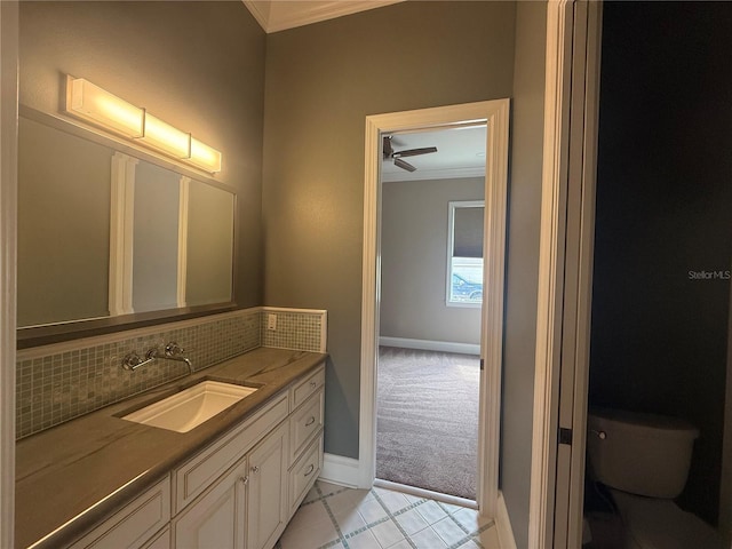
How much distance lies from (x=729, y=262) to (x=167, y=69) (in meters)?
2.71

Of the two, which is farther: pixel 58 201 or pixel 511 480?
pixel 511 480

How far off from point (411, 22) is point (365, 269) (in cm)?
155

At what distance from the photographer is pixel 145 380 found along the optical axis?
1.38 m

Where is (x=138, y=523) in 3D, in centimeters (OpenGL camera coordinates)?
(-60, -66, -82)

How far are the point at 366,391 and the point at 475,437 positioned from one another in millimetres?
1260

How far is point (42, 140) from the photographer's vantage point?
1024 mm

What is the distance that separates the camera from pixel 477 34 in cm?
177

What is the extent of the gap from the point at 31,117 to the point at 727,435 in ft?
9.43

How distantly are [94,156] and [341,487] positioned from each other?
2206 millimetres

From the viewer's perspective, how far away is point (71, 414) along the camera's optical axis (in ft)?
3.58

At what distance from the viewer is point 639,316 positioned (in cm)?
150

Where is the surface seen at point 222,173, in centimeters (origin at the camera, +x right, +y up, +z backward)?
(-87, 61, -186)

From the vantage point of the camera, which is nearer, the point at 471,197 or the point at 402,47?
the point at 402,47

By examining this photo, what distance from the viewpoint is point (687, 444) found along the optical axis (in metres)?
1.33

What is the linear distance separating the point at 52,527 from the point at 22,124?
1123 mm

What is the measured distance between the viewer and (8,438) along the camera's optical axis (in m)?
0.43

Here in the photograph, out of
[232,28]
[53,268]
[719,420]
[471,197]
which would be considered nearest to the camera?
[53,268]

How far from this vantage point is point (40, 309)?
1031 millimetres

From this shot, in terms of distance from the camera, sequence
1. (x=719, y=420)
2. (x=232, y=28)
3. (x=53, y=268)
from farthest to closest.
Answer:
(x=232, y=28), (x=719, y=420), (x=53, y=268)

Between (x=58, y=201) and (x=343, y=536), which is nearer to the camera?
(x=58, y=201)

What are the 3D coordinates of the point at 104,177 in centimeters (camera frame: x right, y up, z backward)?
(-103, 38, -122)

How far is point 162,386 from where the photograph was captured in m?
1.44
